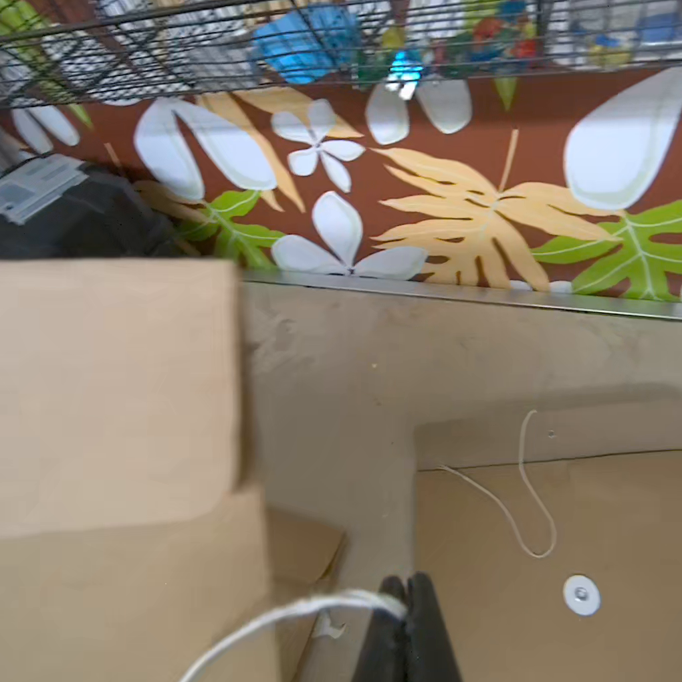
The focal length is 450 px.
TCP lateral offset to the white button:
0.128 meters to the right.
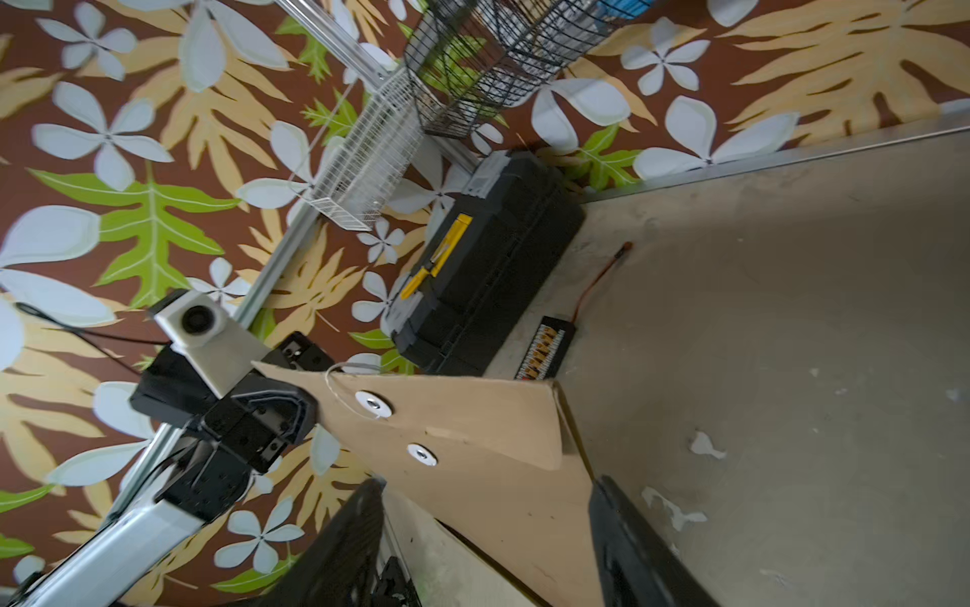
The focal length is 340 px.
TCP lateral offset to the round white fastener near 372,403:
0.068 meters to the left.
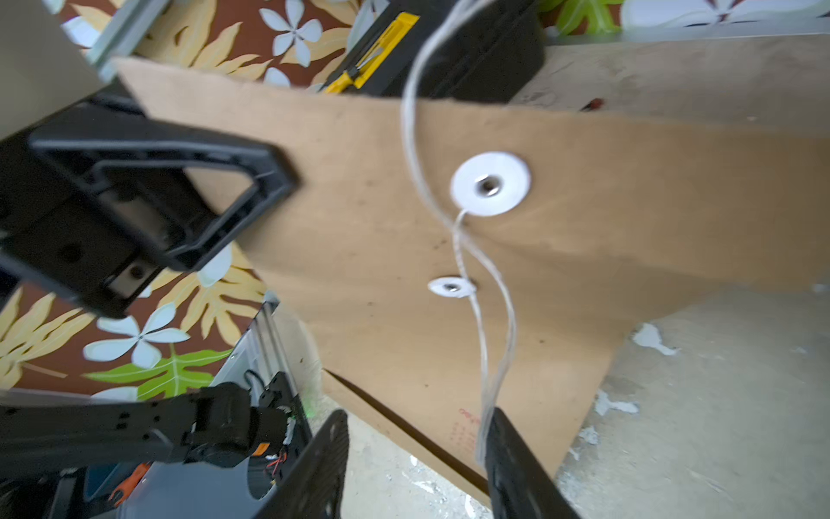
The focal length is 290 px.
TCP lateral offset to the round white fastener near 491,181:
0.023 meters to the right.
